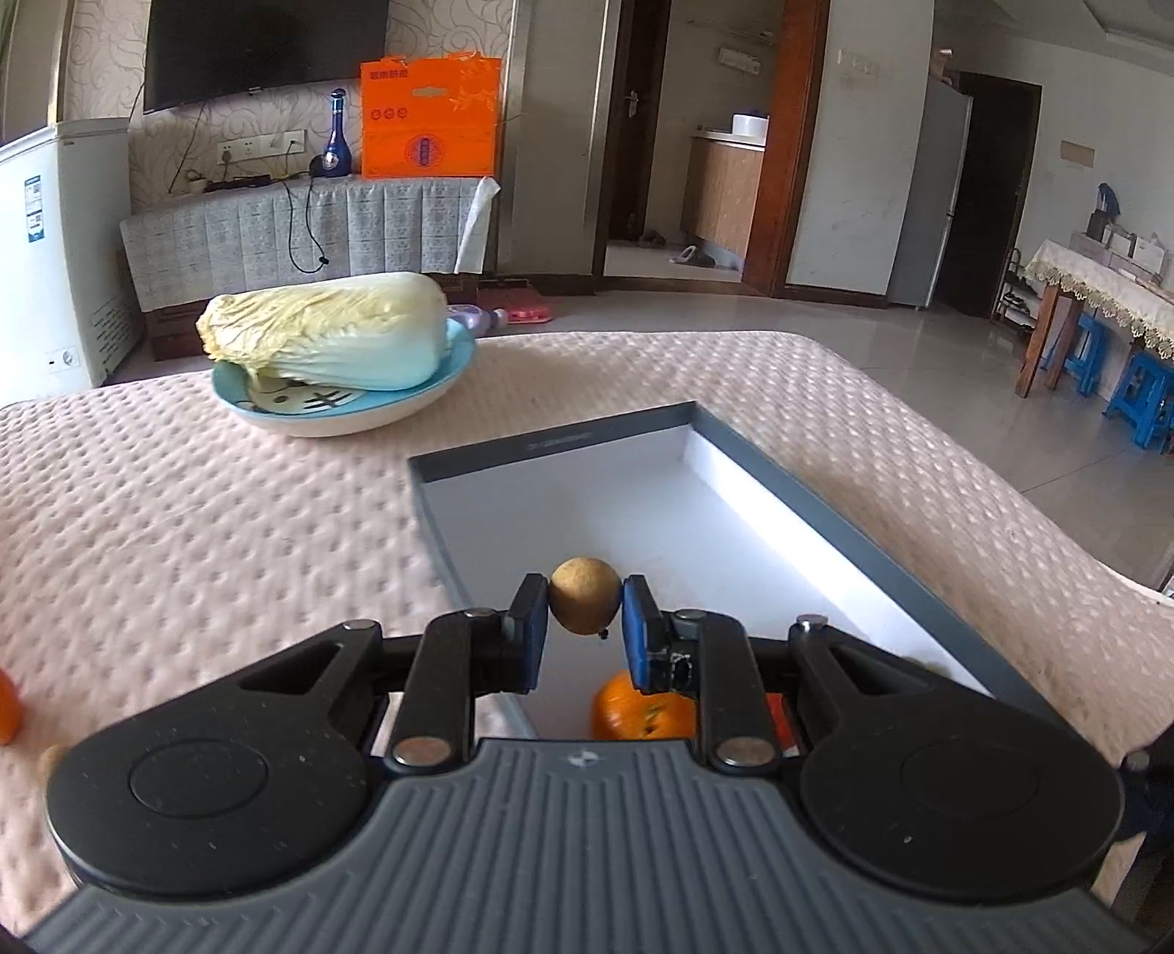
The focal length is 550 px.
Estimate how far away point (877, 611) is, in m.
0.224
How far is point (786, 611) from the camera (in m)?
0.244
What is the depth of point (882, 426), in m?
0.425
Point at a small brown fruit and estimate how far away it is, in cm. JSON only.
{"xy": [585, 588], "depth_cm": 13.4}
